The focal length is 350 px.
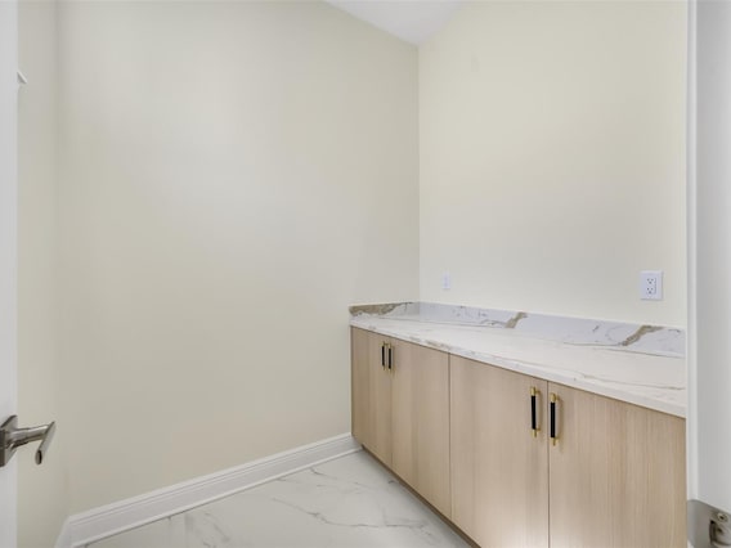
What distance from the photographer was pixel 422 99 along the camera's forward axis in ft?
7.99

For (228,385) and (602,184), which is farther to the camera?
(228,385)

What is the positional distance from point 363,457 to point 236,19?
2510 mm

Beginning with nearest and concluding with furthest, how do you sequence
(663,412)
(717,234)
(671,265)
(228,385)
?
1. (717,234)
2. (663,412)
3. (671,265)
4. (228,385)

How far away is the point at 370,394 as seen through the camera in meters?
2.01

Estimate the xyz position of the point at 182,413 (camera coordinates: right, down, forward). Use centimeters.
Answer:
(-88, 67, 173)

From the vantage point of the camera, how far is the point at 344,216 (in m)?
2.17

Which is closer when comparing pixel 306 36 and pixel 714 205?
pixel 714 205

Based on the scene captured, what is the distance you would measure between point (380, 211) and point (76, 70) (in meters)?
1.57

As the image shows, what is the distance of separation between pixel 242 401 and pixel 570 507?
1.50 meters

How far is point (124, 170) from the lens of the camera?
62.6 inches

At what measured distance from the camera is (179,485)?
1.72 m

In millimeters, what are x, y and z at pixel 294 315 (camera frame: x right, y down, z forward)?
(-400, 237, 2009)

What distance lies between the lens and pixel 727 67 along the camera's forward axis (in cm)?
32

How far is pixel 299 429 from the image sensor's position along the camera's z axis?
6.62 ft

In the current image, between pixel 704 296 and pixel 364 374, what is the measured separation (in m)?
1.83

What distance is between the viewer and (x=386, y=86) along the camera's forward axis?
2.33 metres

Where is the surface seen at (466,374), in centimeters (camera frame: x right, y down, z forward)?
(40, 40, 138)

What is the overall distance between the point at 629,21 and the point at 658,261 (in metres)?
0.95

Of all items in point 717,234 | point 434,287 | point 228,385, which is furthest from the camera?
point 434,287

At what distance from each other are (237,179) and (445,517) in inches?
74.4

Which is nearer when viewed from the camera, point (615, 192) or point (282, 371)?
point (615, 192)

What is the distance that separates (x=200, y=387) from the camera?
5.81ft
